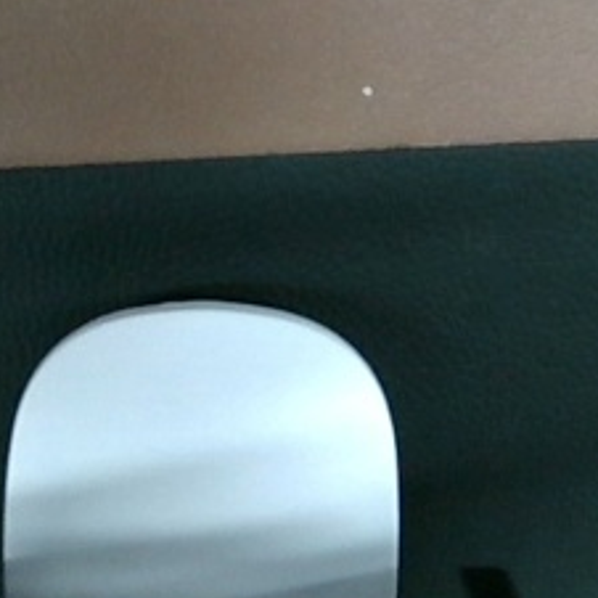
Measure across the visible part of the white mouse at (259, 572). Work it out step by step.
Physical size ≈ 5.8 cm
Endpoints: (6, 572), (398, 572)
Size in the image = 398 - 6 = 392 px
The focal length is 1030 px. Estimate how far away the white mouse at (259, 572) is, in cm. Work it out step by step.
Depth = focal length * physical size / size in the image = 1030 * 5.8 / 392 = 15.2 cm
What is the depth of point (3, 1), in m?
0.144
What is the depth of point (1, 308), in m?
0.157
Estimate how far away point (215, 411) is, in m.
0.145
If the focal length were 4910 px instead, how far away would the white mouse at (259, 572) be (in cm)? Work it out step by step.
Depth = focal length * physical size / size in the image = 4910 * 5.8 / 392 = 72.6 cm
